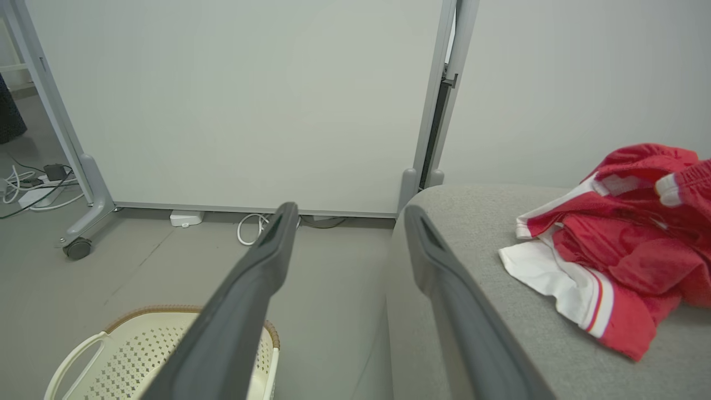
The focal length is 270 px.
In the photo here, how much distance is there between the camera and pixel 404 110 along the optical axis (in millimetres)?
690

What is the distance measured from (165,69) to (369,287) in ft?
2.436

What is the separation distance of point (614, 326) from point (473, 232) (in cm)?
17.0

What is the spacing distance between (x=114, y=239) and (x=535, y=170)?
1282 mm

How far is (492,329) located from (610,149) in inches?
38.76

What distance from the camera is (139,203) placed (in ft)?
2.774

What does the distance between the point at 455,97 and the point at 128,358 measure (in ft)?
2.843

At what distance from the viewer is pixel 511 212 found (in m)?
0.391

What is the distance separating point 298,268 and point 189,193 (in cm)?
41.3

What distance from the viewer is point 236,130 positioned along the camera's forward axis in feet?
2.362

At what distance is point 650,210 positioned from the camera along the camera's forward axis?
24.1 cm

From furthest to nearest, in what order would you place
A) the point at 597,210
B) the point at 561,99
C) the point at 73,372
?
the point at 561,99 → the point at 73,372 → the point at 597,210

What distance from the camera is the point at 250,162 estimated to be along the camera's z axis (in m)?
0.770

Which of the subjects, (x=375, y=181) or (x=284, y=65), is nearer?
(x=284, y=65)

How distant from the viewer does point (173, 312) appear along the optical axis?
0.451m

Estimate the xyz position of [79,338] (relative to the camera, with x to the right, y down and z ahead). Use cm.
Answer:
(-58.5, 30.0, 54.7)

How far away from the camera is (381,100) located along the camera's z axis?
2.225 ft

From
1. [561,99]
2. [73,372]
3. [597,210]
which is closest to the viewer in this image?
[597,210]

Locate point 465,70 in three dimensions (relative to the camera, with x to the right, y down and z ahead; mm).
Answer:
(272, -307, 636)

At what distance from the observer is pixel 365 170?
78.3cm

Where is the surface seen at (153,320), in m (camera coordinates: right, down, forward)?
(-0.344, 0.212, 0.458)

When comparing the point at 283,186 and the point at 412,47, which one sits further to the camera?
the point at 283,186

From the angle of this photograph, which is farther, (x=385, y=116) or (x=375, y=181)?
(x=375, y=181)
